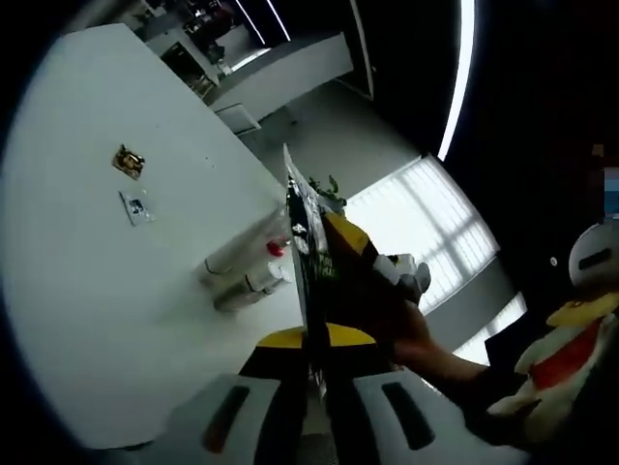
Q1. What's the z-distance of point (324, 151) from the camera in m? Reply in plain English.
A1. 2.96 meters or so.

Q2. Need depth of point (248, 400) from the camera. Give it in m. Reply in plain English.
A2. Its depth is about 0.05 meters.

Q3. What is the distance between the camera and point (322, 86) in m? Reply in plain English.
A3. It's 3.40 meters away.

